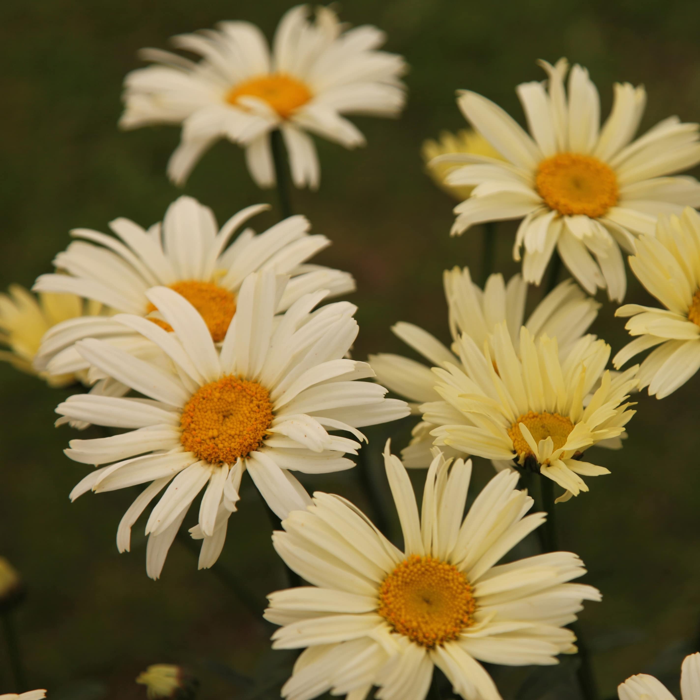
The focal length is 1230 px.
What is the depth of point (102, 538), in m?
0.519
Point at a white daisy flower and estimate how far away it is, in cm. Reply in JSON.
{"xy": [227, 412], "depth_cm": 29.1}
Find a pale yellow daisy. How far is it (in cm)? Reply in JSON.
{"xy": [454, 147], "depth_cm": 41.8}
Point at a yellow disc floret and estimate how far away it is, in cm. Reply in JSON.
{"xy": [427, 601], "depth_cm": 27.1}
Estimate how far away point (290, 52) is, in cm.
41.8
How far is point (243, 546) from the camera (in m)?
0.510
